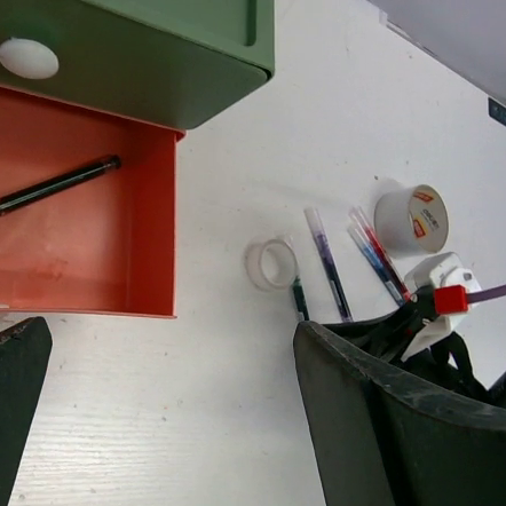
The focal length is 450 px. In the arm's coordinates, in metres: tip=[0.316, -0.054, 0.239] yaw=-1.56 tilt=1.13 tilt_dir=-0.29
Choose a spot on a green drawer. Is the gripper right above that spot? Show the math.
Green drawer: pixel (160, 62)
Going straight down, the gripper lands at: (25, 340)
Error right in the picture ≈ 0.002 m
Error up in the picture ≈ 0.106 m
Picture right, in the arm's axes = (cos(yaw), sin(yaw)) = (cos(-1.56), sin(-1.56)) = (0.011, -1.000)
Picture up, in the arm's axes = (-sin(yaw), cos(yaw)) = (1.000, 0.011)
Move = error right * picture right + error up * picture up = 0.002 * (0.011, -1.000) + 0.106 * (1.000, 0.011) = (0.106, -0.001) m
Goal = tip + move = (0.316, -0.054) + (0.106, -0.001) = (0.422, -0.055) m
Length of the move = sqrt(0.106^2 + (-0.001)^2) = 0.106 m
Lined up (within 0.02 m)? 0.106 >= 0.02, so no
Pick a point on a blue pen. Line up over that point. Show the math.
Blue pen: pixel (313, 216)
Going straight down, the gripper lands at: (25, 340)
Error right in the picture ≈ 0.295 m
Error up in the picture ≈ 0.140 m
Picture right, in the arm's axes = (cos(yaw), sin(yaw)) = (cos(-1.56), sin(-1.56)) = (0.011, -1.000)
Picture up, in the arm's axes = (-sin(yaw), cos(yaw)) = (1.000, 0.011)
Move = error right * picture right + error up * picture up = 0.295 * (0.011, -1.000) + 0.140 * (1.000, 0.011) = (0.143, -0.293) m
Goal = tip + move = (0.316, -0.054) + (0.143, -0.293) = (0.459, -0.347) m
Length of the move = sqrt(0.143^2 + (-0.293)^2) = 0.326 m
Already lined up (within 0.02 m)? 0.326 >= 0.02, so no
